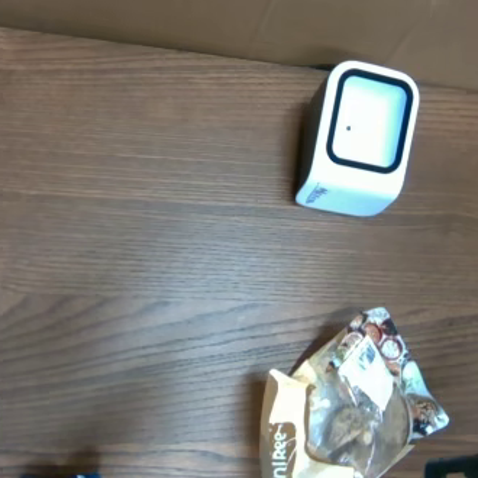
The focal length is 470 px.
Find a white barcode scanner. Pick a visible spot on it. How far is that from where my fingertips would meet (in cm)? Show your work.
Where the fingertips would meet: at (232, 399), depth ≈ 9.5 cm
White barcode scanner: at (365, 102), depth ≈ 41.6 cm
Ahead = object depth - fingertip depth = 41.6 - 9.5 = 32.1 cm
Right of the fingertips ≈ 11.5 cm
Down from the fingertips ≈ -14.9 cm
Straight-line distance = √(ahead² + right² + down²) = √(32.1² + 11.5² + (-14.9)²) = 37.2 cm
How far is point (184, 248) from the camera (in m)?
0.434
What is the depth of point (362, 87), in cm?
41.5
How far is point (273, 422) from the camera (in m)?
0.386
